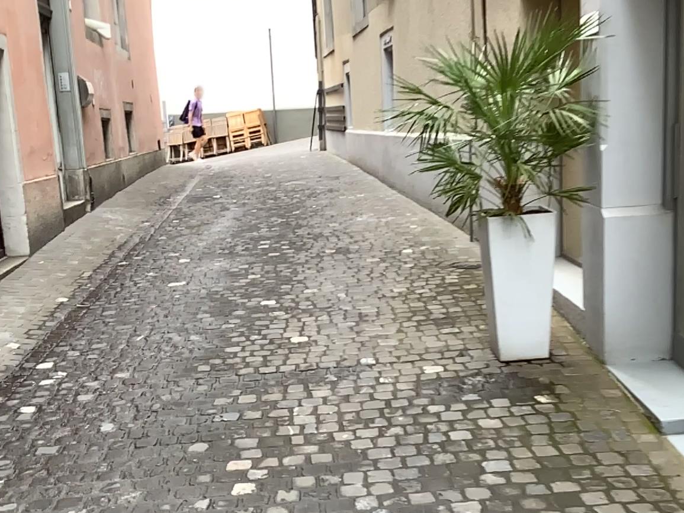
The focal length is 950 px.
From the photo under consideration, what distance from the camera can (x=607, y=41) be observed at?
4.19m

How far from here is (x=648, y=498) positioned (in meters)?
3.03

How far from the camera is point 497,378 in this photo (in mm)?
4294

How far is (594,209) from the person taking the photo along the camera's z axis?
439 cm

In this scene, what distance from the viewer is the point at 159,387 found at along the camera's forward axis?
176 inches

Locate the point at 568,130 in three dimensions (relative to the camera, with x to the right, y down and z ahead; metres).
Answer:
(1.00, -0.56, 4.22)

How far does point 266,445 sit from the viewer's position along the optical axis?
3.68 m

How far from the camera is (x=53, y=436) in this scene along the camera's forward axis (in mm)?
3915

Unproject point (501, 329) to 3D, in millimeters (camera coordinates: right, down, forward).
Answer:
(756, 349, 4473)

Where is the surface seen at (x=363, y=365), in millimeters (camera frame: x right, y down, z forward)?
(107, 532, 4593)

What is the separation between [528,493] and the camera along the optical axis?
3.12 m

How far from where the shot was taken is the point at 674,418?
359 centimetres
